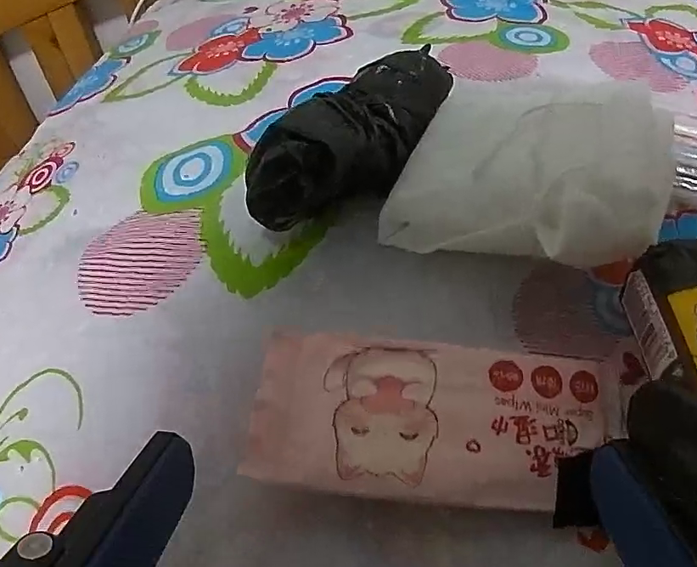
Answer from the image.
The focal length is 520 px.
[INFO] closest to lens, the pink wipes at pixel x=427, y=422 or pixel x=476, y=87: The pink wipes at pixel x=427, y=422
[INFO] measured depth of pixel x=122, y=428: 14cm
[INFO] real distance pixel x=643, y=512 to the pink wipes at pixel x=427, y=422: 5cm
[INFO] pixel x=643, y=512 distance from viewpoint: 7cm
[INFO] pixel x=165, y=337 or pixel x=37, y=95 farther away: Pixel x=37, y=95
